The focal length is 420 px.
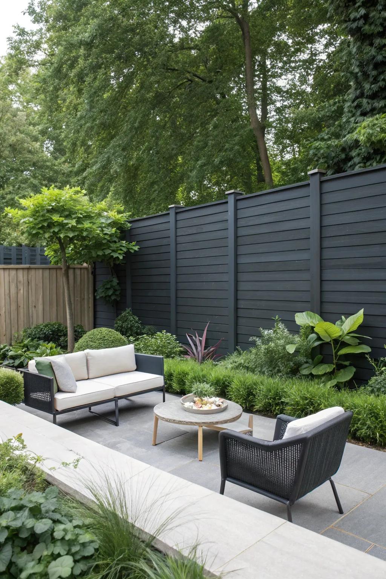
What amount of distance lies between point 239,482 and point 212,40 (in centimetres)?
1166

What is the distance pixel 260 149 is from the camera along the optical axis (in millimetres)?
11016

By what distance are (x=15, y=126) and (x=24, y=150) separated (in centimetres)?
90

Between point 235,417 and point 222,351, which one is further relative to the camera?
point 222,351

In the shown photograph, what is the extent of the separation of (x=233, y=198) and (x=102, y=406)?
3.73 meters

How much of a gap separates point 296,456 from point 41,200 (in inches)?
243

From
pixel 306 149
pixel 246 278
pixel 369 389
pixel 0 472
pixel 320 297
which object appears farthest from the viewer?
pixel 306 149

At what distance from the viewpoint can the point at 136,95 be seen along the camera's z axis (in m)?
11.3

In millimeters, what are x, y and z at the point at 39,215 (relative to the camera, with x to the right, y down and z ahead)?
(-2613, -1260, 7137)

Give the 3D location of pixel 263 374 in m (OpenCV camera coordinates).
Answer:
(0.94, 1.14, 5.61)

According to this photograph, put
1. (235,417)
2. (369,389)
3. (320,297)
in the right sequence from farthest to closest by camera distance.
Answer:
(320,297) → (369,389) → (235,417)

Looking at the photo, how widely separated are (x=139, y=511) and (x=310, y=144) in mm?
8124

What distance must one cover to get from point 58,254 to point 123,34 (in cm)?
583

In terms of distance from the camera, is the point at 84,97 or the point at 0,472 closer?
the point at 0,472

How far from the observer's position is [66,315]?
31.7 ft

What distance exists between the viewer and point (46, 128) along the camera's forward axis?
49.4 ft

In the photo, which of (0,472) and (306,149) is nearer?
(0,472)

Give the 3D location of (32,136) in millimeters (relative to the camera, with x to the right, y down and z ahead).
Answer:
(-6462, -6158, 16906)

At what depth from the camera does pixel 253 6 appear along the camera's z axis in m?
11.4

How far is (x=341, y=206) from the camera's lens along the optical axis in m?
5.38

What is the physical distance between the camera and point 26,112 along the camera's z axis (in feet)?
57.1

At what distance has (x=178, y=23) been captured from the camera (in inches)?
436

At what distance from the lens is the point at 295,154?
1284cm
